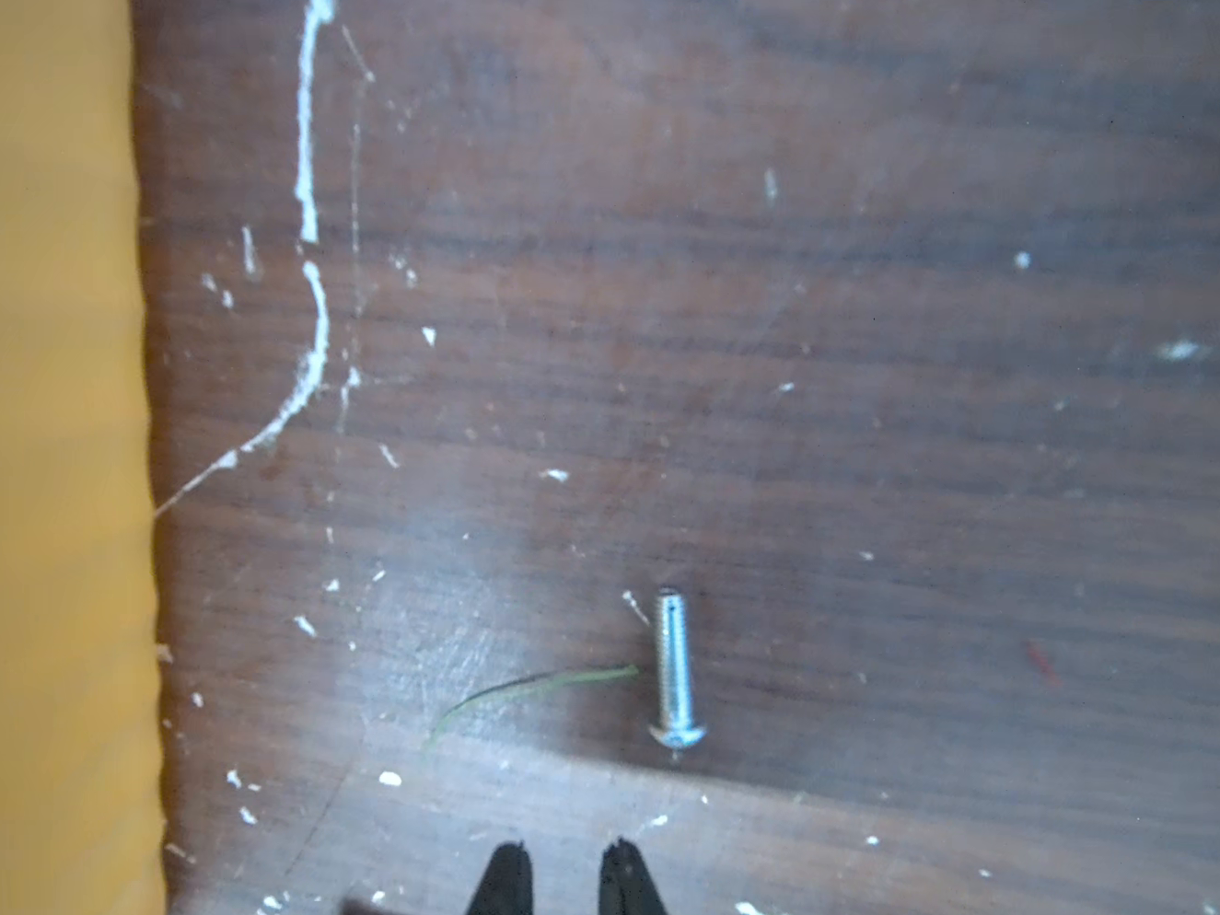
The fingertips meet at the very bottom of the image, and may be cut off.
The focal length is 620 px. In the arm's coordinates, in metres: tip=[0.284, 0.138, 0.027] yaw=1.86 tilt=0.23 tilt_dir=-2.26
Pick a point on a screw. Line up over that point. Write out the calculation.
Screw: pixel (679, 734)
Going straight down, the gripper lands at: (571, 799)
Offset right in the picture ≈ 0.019 m
Offset up in the picture ≈ 0.014 m
Picture right, in the arm's axes = (cos(yaw), sin(yaw)) = (cos(1.86), sin(1.86)) = (-0.285, 0.958)
Picture up, in the arm's axes = (-sin(yaw), cos(yaw)) = (-0.958, -0.285)
Move = offset right * picture right + offset up * picture up = 0.019 * (-0.285, 0.958) + 0.014 * (-0.958, -0.285) = (-0.019, 0.014) m
Goal = tip + move = (0.284, 0.138) + (-0.019, 0.014) = (0.265, 0.152) m
Distance to move = sqrt((-0.019)^2 + 0.014^2) = 0.024 m
Lined up before the move (within 0.02 m)? 0.024 >= 0.02, so no
